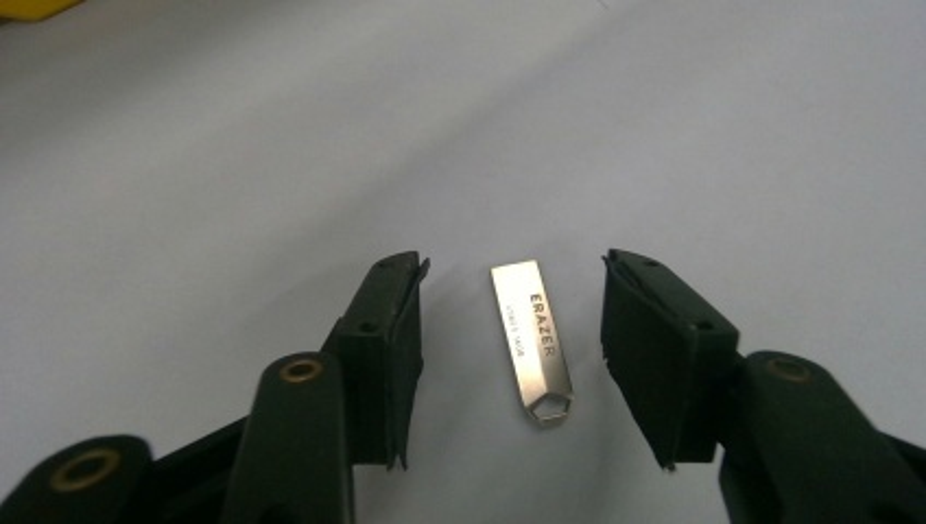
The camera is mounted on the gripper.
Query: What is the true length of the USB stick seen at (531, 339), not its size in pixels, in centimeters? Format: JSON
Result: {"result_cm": 3.9}
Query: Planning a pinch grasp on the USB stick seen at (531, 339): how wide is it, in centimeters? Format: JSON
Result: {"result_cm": 1.2}
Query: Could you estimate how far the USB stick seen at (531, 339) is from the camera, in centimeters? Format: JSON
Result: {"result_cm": 11.4}
